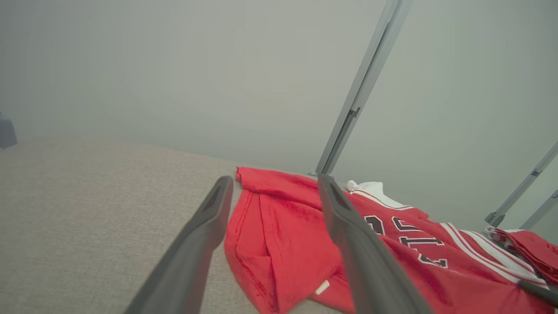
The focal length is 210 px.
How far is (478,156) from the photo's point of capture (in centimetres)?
83.9

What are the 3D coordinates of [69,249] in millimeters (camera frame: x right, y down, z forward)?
(-186, 86, 183)

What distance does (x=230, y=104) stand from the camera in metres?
0.632

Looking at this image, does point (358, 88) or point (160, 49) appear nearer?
point (160, 49)

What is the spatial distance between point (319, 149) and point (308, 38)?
34.9 centimetres

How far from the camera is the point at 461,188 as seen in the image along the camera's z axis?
911mm

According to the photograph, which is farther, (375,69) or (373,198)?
(375,69)

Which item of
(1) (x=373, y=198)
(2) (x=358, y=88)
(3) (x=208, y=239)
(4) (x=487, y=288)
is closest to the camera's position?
(3) (x=208, y=239)

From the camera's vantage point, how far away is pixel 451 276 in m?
0.248

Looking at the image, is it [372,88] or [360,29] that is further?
[372,88]

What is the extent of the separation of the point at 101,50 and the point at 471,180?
53.93 inches

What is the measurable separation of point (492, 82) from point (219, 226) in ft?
3.314

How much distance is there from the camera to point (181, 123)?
63.3cm

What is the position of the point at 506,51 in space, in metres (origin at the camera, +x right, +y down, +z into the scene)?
(0.743, -0.331, 0.656)

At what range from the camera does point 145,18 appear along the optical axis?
49.9 centimetres

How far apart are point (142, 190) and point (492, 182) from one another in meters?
1.283

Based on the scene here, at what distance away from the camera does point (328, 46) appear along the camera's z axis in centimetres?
60.3

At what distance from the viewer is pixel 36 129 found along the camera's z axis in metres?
0.571

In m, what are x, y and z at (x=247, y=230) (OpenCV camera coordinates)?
(-0.036, 0.092, 0.257)

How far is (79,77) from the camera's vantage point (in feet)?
1.742

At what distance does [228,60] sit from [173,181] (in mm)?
392

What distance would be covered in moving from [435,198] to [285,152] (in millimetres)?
685

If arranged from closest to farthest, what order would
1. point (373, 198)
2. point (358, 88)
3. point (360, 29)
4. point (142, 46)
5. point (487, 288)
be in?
point (487, 288), point (373, 198), point (142, 46), point (360, 29), point (358, 88)
